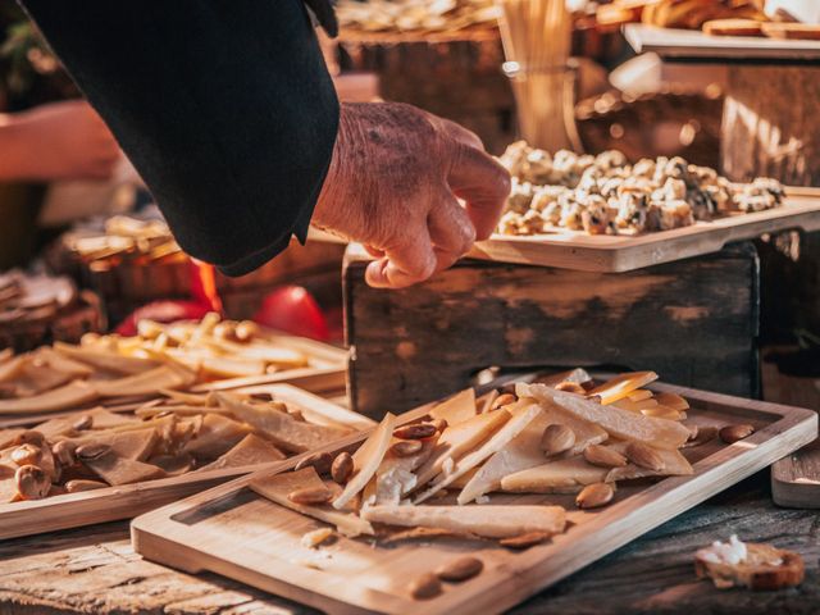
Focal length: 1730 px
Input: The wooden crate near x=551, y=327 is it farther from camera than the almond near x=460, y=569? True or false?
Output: True
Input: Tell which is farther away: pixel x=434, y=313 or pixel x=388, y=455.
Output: pixel x=434, y=313
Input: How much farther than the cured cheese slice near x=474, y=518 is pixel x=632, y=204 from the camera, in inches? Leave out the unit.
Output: 8.4
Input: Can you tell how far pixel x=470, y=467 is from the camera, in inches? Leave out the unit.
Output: 34.1
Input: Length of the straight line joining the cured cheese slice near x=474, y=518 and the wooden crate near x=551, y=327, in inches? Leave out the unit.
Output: 10.6
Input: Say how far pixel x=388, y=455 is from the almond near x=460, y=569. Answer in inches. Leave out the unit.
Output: 4.5
